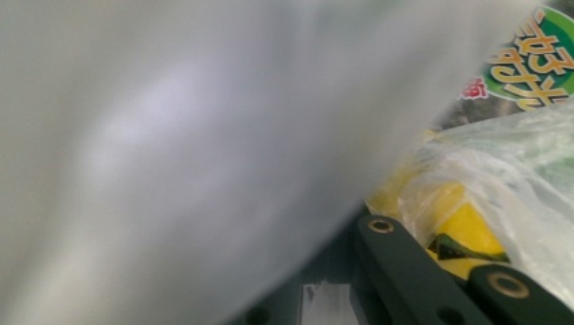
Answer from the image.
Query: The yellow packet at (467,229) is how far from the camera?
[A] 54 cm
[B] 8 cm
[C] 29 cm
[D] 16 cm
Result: [B] 8 cm
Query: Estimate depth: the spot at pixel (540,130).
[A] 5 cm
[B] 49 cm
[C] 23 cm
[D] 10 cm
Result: [D] 10 cm
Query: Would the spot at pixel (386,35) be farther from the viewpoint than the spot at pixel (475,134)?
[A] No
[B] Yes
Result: [B] Yes
